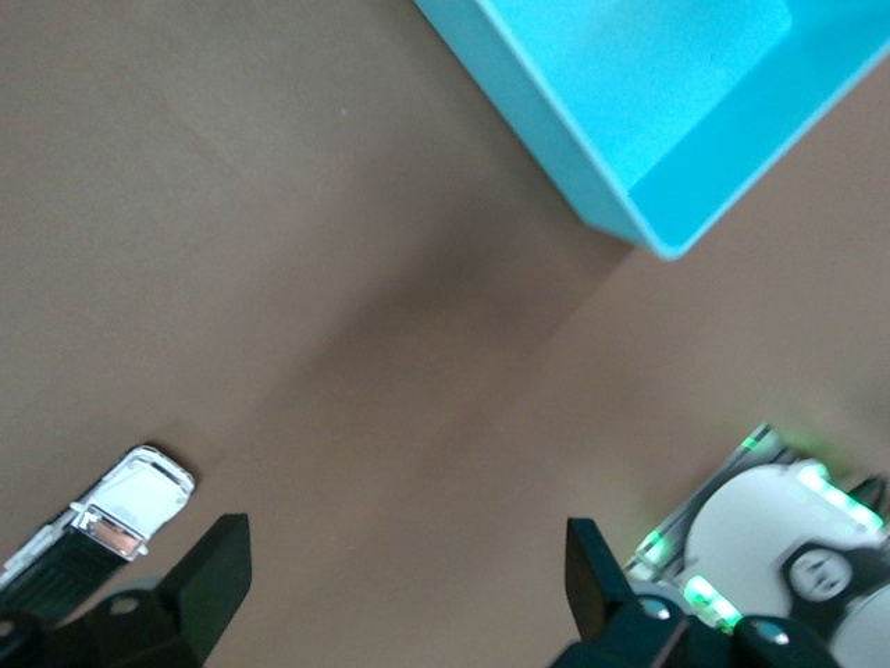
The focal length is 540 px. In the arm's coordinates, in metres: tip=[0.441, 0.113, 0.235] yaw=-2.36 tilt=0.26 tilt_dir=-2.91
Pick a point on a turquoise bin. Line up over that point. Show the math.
Turquoise bin: at (751, 132)
Going straight down, the gripper lands at: (355, 339)
Offset right in the image ≈ 0.263 m
Offset up in the image ≈ 0.138 m
Image right, in the arm's axes = (cos(yaw), sin(yaw)) = (cos(-2.36), sin(-2.36)) = (-0.710, -0.704)
Image up, in the arm's axes = (-sin(yaw), cos(yaw)) = (0.704, -0.710)
Move = offset right · image right + offset up · image up = 0.263 · (-0.710, -0.704) + 0.138 · (0.704, -0.710) = (-0.090, -0.283) m
Target = tip + move = (0.441, 0.113) + (-0.090, -0.283) = (0.351, -0.170) m
Distance to move = √((-0.090)² + (-0.283)²) = 0.297 m
Lined up before moving (within 0.02 m)? 0.297 ≥ 0.02, so no
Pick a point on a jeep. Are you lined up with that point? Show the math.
Jeep: at (118, 508)
Going straight down, the gripper lands at: (355, 339)
Offset right in the image ≈ -0.162 m
Offset up in the image ≈ -0.096 m
Image right, in the arm's axes = (cos(yaw), sin(yaw)) = (cos(-2.36), sin(-2.36)) = (-0.710, -0.704)
Image up, in the arm's axes = (-sin(yaw), cos(yaw)) = (0.704, -0.710)
Move = offset right · image right + offset up · image up = -0.162 · (-0.710, -0.704) + (-0.096) · (0.704, -0.710) = (0.047, 0.182) m
Target = tip + move = (0.441, 0.113) + (0.047, 0.182) = (0.488, 0.295) m
Distance to move = √(0.047² + 0.182²) = 0.188 m
Lined up (within 0.02 m)? 0.188 ≥ 0.02, so no
